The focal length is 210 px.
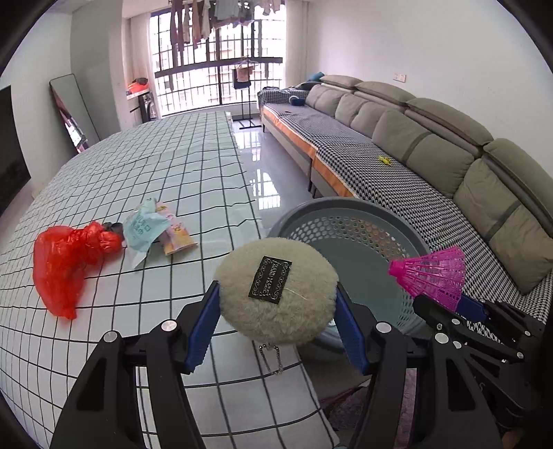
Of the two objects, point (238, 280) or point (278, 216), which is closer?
point (238, 280)

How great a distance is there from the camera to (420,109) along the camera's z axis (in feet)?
3.531

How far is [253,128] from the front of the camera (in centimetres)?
290.7

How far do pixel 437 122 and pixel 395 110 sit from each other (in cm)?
36.1

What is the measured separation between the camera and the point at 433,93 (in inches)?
42.95

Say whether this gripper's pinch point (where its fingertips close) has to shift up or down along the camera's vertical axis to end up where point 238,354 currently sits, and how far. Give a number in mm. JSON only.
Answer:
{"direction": "down", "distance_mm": 70}

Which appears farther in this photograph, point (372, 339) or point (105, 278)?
point (105, 278)

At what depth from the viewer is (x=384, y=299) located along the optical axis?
0.354 metres

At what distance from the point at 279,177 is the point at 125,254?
1709 millimetres

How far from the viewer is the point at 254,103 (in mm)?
3186

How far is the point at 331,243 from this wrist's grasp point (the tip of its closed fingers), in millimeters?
299

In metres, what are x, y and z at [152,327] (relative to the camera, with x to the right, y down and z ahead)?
(-0.122, 0.094, 0.167)

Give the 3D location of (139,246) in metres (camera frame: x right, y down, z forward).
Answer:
(-0.161, 0.017, 0.212)

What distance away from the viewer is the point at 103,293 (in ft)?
0.607

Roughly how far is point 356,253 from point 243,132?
2.885m

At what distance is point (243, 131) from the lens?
282.4 centimetres

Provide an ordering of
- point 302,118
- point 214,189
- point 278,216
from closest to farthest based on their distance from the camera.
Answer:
point 214,189 → point 278,216 → point 302,118

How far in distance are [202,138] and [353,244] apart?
0.481m

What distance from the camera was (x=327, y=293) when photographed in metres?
0.103

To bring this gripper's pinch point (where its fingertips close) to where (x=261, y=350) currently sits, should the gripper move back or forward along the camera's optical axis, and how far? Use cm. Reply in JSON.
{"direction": "forward", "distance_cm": 2.7}

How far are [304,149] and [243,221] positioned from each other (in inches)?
49.71

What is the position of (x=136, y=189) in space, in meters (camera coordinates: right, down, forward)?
(-0.277, -0.083, 0.347)

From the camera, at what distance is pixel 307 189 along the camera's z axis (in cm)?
168.4

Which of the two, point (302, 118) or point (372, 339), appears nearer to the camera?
point (372, 339)

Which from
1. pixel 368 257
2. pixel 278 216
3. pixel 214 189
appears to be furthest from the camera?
pixel 278 216

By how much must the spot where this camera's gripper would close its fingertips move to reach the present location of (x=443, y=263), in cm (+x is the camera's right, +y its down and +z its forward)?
(14.1, -0.8, 0.6)

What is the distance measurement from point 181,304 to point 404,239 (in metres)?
0.347
